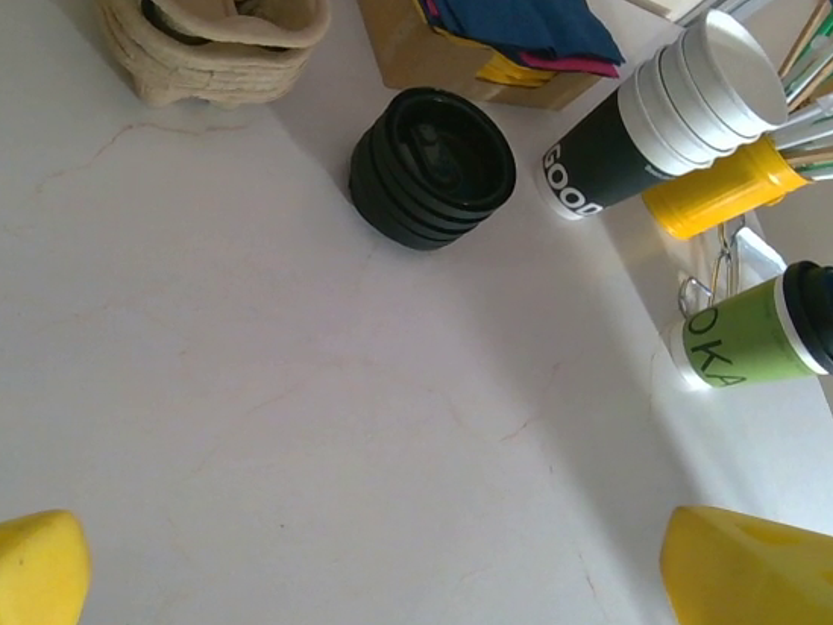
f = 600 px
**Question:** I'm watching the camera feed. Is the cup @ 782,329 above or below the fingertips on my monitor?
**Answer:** above

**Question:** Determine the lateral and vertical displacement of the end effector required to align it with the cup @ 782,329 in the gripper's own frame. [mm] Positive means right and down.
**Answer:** [297, 120]

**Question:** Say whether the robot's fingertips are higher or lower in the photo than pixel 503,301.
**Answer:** lower

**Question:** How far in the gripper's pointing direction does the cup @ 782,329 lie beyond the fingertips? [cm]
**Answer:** 31.2

